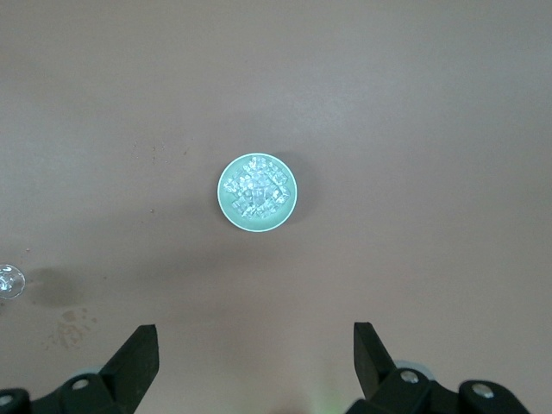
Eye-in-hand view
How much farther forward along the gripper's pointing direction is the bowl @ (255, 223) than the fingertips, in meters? 0.432
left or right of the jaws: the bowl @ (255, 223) left
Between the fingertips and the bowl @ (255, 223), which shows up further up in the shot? the bowl @ (255, 223)
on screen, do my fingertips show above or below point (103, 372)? above
